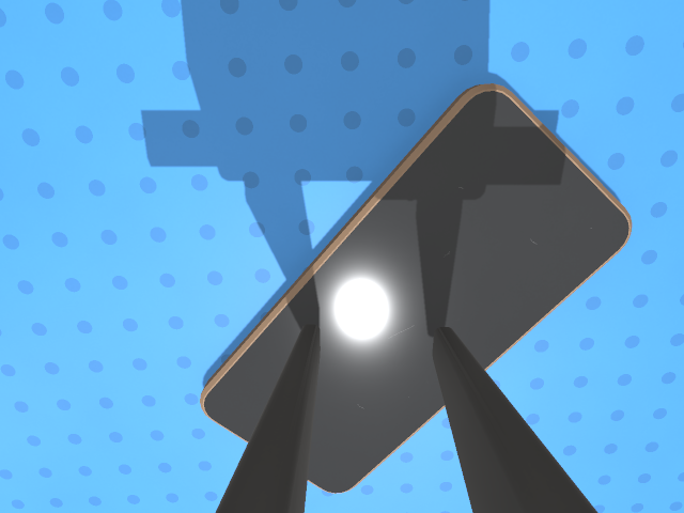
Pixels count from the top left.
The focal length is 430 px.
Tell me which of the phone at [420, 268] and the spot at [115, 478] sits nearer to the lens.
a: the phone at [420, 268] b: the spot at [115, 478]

a

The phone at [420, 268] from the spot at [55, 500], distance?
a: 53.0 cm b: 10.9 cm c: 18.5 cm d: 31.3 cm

c

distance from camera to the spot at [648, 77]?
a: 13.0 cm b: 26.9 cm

a

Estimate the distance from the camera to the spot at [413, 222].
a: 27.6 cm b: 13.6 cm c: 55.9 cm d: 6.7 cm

b

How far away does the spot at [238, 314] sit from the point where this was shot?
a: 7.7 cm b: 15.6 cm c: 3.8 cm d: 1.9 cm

b

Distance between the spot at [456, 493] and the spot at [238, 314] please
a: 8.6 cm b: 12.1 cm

b

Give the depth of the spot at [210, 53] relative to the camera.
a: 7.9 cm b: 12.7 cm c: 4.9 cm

b

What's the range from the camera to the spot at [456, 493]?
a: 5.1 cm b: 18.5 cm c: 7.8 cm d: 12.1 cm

b

